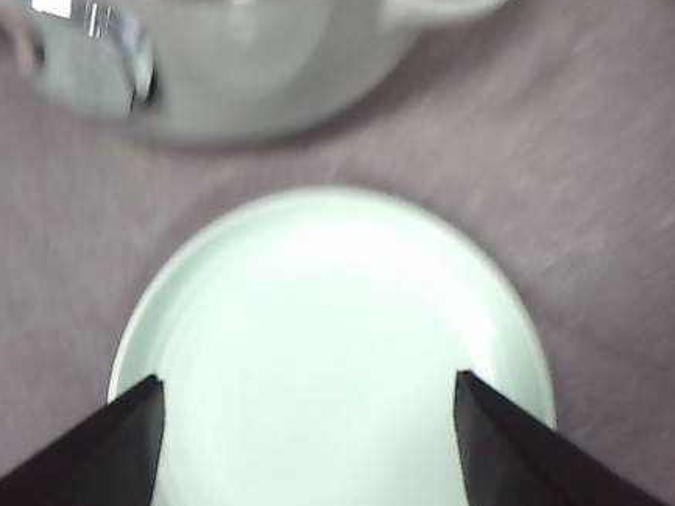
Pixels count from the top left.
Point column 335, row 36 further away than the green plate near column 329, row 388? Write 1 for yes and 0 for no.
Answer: 0
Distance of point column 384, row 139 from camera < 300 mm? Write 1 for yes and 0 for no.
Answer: 0
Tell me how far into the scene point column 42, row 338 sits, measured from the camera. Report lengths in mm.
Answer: 332 mm
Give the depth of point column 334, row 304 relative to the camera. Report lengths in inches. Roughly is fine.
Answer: 14 in
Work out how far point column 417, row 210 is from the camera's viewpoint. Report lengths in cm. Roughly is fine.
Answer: 35 cm
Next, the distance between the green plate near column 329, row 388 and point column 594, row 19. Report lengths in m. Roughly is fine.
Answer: 0.27 m
